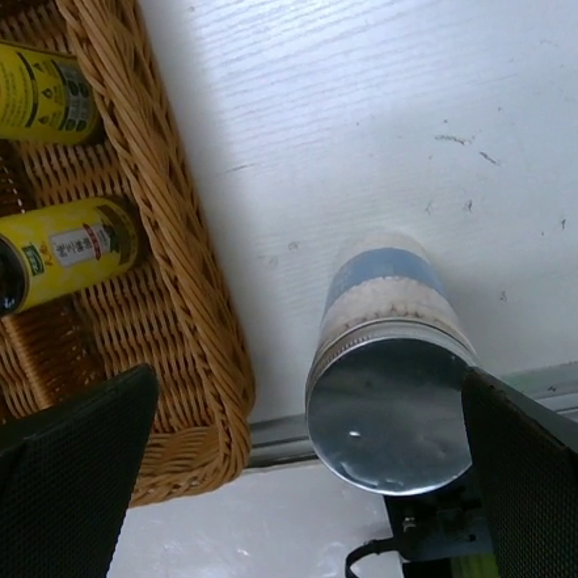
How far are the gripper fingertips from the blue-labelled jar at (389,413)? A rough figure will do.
About 3 centimetres
